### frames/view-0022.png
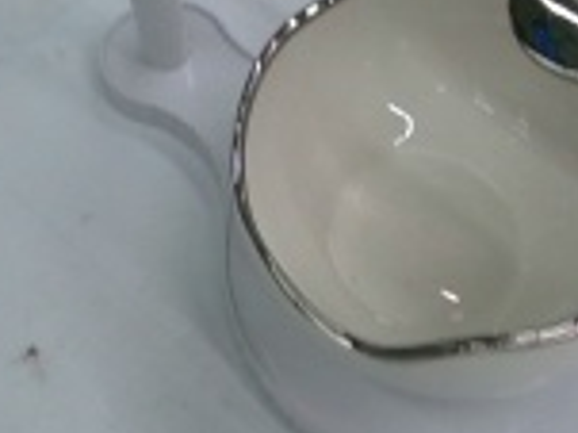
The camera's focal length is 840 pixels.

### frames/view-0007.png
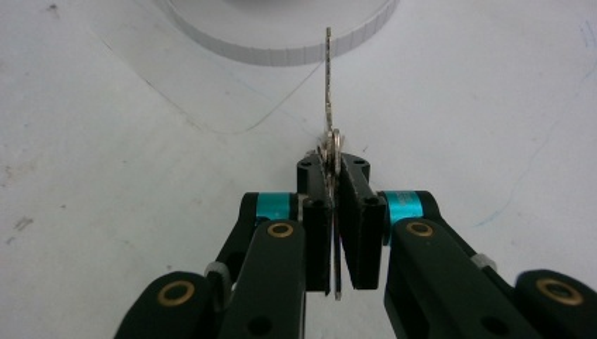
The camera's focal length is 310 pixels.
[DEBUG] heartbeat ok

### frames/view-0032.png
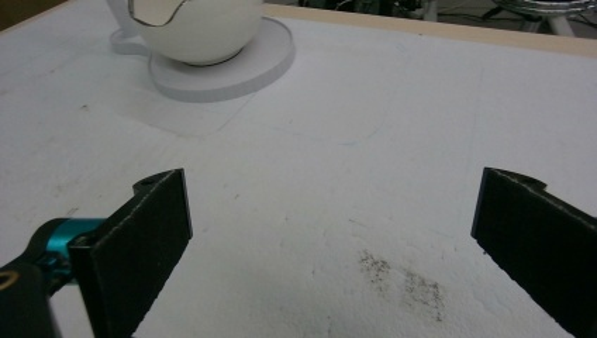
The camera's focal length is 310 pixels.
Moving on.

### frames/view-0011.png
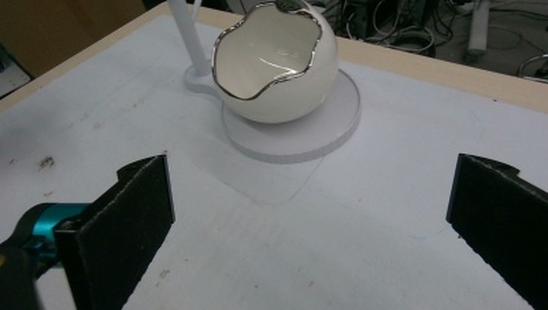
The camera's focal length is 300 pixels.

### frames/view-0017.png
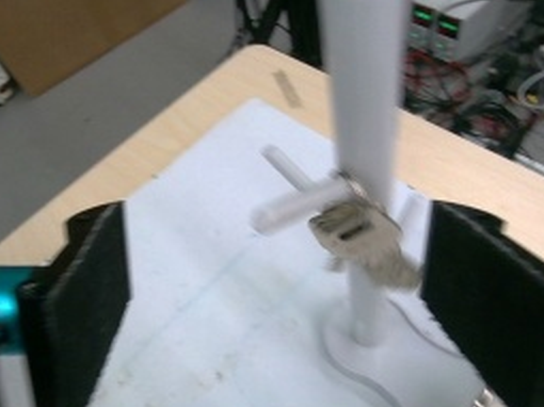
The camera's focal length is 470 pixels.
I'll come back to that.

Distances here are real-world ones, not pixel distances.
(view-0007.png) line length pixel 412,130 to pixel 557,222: 8.8cm
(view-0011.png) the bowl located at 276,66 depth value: 36.5cm
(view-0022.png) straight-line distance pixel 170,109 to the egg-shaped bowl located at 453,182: 11.6cm
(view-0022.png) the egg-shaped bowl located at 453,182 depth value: 31.9cm
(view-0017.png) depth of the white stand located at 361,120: 13.7cm
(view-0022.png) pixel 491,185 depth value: 31.7cm
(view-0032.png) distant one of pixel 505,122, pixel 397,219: Pixel 505,122
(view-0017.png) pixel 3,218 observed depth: 140.4cm
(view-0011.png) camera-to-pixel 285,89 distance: 26.9cm
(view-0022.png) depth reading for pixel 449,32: 28.0cm
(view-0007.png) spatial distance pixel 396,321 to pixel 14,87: 24.5cm
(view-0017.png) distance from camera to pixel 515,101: 125.7cm
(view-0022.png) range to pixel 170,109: 34.0cm
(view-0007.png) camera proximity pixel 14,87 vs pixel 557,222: Pixel 557,222
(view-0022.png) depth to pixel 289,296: 24.7cm
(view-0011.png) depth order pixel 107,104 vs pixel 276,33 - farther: Pixel 107,104
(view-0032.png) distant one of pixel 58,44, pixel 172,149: Pixel 58,44
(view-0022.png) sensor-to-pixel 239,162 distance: 26.1cm
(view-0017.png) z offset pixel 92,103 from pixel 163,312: 129.1cm
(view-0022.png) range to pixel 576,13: 22.7cm
